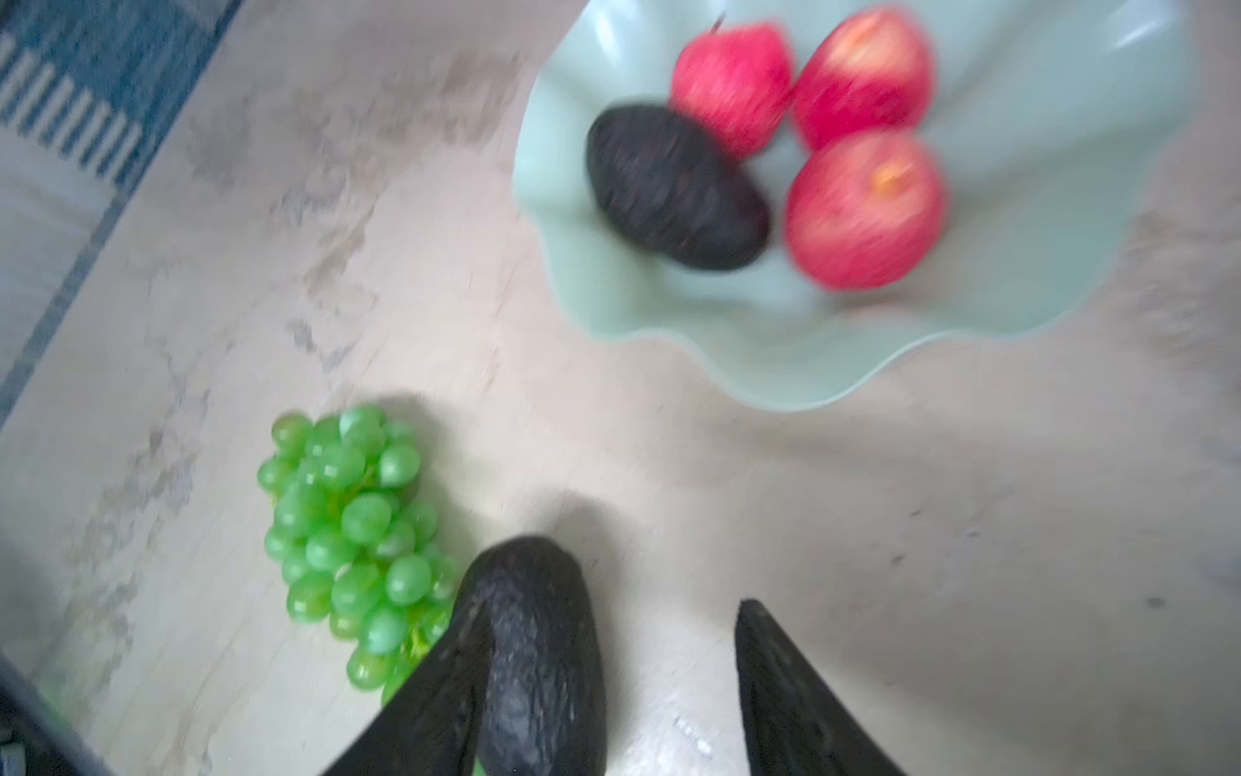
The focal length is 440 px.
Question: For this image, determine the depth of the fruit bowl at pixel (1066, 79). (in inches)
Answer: Approx. 6.0 in

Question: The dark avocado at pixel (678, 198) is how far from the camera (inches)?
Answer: Approx. 7.0 in

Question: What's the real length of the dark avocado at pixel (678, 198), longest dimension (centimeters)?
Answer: Approx. 8.5 cm

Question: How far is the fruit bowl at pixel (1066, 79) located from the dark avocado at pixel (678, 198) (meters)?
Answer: Approx. 0.137 m

